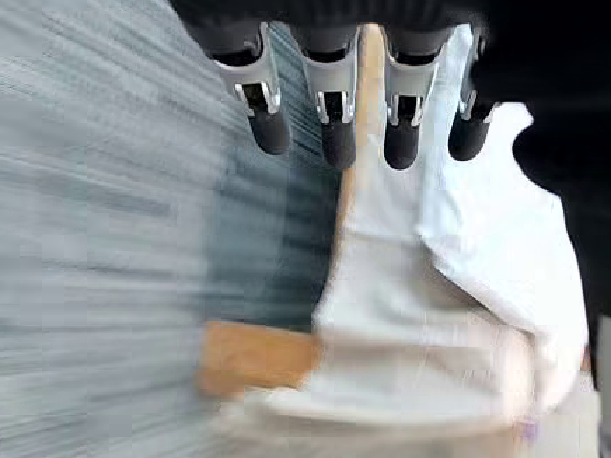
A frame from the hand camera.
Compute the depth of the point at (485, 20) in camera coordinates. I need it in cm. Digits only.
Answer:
6.2
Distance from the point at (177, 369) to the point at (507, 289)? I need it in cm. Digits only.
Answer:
53.3
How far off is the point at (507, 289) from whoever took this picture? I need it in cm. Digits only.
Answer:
43.8
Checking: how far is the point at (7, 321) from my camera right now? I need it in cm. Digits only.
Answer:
53.5
